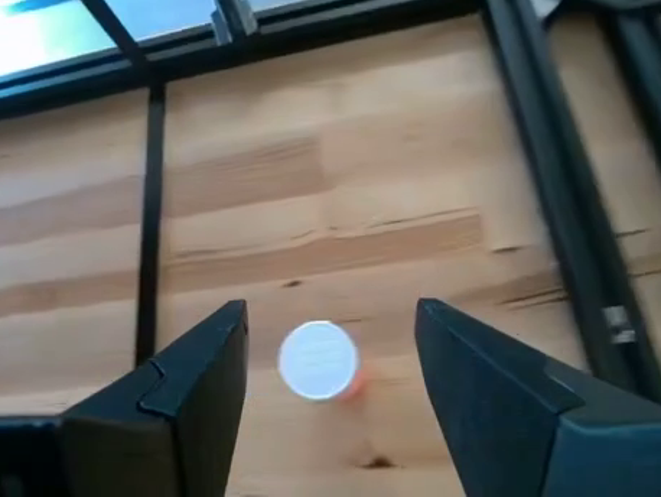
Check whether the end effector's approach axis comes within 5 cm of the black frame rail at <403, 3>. no
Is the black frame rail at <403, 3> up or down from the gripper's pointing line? up
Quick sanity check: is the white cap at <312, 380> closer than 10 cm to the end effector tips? yes
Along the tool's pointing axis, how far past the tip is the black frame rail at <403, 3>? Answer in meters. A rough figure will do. about 0.21 m
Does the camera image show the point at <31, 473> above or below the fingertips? below
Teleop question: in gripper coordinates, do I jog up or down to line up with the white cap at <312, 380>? down
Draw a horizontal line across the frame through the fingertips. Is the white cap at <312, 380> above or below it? below
